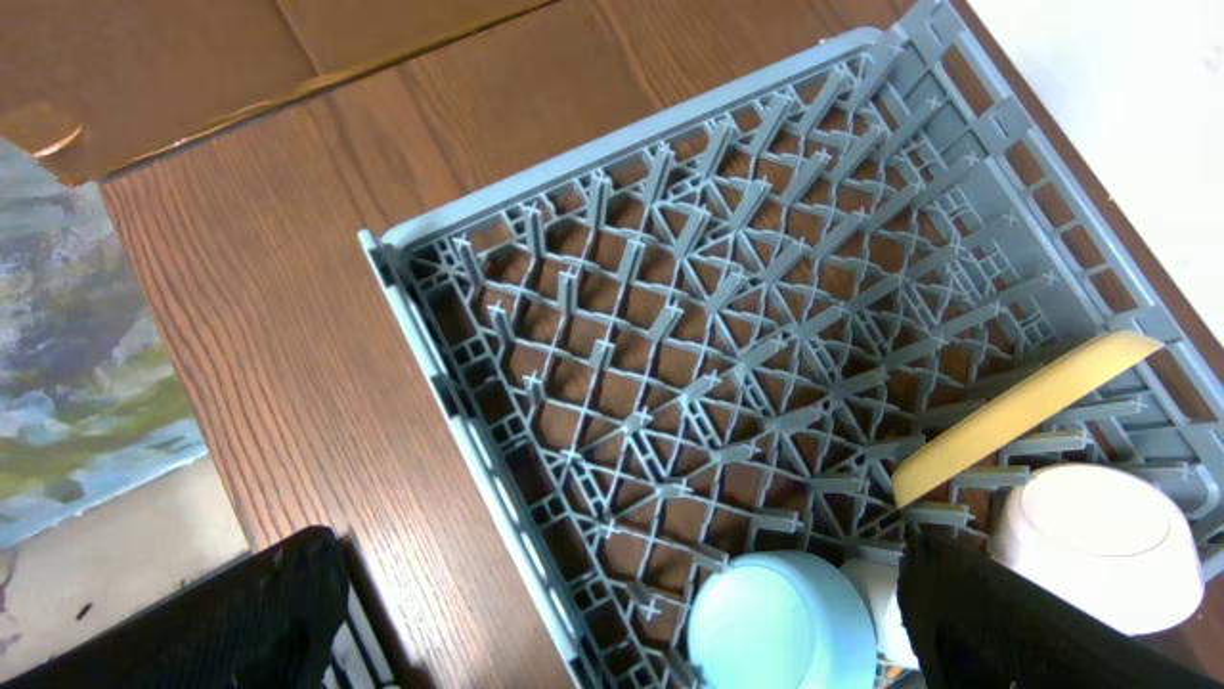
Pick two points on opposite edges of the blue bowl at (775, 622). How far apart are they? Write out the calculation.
Actual size ≈ 11.2 cm
Opposite edges: (689, 620), (871, 620)
Apparent size = 871 - 689 = 182 px
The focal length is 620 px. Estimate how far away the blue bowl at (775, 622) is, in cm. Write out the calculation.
Distance = focal length * actual size / apparent size = 620 * 11.2 / 182 = 38.2 cm
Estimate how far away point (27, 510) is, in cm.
107.8
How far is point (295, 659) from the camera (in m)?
0.087
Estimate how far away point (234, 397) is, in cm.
48.0
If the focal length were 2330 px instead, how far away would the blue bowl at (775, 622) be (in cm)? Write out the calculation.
Distance = focal length * actual size / apparent size = 2330 * 11.2 / 182 = 143.4 cm
